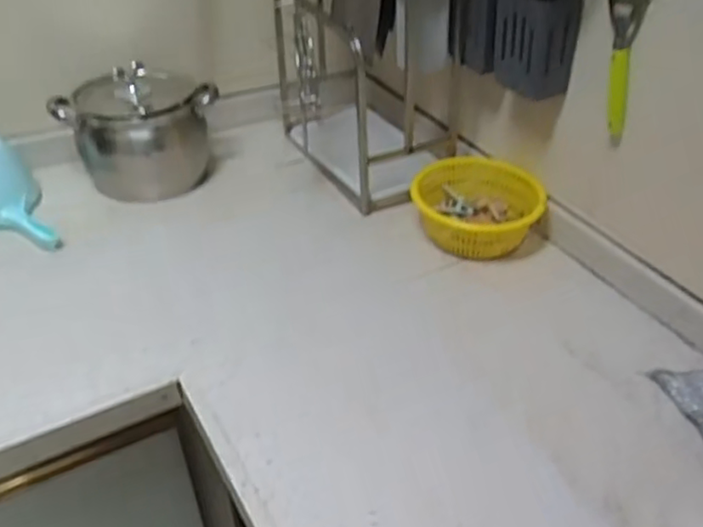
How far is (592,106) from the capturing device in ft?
2.623

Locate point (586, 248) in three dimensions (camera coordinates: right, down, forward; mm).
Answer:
(317, -20, 873)

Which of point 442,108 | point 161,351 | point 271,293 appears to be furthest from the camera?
point 442,108

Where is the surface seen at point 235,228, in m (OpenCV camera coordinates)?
(-0.164, -0.050, 0.976)

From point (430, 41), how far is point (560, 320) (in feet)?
1.358

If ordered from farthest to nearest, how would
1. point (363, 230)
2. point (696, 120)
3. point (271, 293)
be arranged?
point (363, 230) > point (271, 293) > point (696, 120)

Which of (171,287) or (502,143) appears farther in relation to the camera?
(502,143)

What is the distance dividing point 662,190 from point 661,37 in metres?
0.173

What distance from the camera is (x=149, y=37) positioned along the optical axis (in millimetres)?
1007

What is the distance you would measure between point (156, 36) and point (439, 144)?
1.475 ft

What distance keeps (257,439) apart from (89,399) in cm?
18.6

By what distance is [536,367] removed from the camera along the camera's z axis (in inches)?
28.20

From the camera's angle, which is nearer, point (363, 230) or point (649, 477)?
point (649, 477)

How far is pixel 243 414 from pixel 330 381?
9.4 cm

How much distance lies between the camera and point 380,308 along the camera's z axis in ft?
2.655

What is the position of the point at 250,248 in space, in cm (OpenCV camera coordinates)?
(-13.8, -2.1, 94.3)

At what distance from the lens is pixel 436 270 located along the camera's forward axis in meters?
0.863

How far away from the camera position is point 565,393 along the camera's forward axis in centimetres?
68.5

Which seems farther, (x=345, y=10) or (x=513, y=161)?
(x=345, y=10)

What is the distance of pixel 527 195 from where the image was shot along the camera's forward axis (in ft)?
3.052

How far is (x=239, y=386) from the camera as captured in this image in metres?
0.728

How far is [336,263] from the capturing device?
905 millimetres

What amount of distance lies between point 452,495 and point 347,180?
0.549 m
